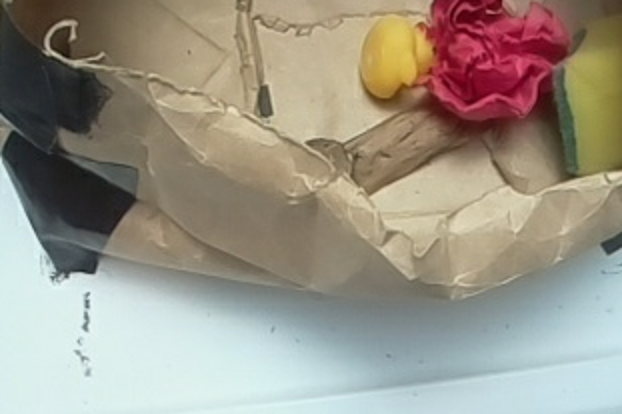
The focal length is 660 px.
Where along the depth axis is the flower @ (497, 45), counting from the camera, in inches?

10.1 inches

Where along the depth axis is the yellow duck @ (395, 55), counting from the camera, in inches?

10.7 inches

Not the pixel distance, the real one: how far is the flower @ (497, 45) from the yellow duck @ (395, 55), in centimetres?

4.1 centimetres

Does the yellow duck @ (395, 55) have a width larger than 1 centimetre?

yep

